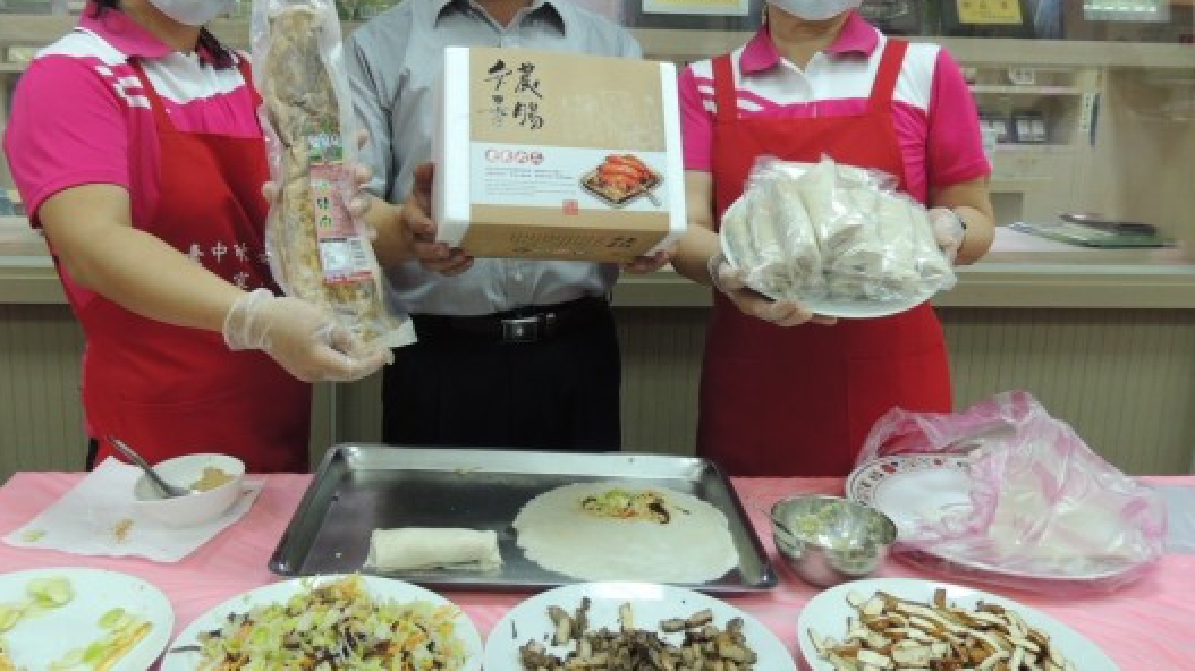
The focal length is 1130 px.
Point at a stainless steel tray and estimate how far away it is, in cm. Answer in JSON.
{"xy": [484, 504], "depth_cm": 145.1}
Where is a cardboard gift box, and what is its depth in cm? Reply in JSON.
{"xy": [556, 155], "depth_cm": 136.6}
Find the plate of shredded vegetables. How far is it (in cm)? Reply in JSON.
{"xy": [320, 667], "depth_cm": 106.9}
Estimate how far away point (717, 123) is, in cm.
177.8
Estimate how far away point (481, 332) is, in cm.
183.2
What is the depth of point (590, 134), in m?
1.38
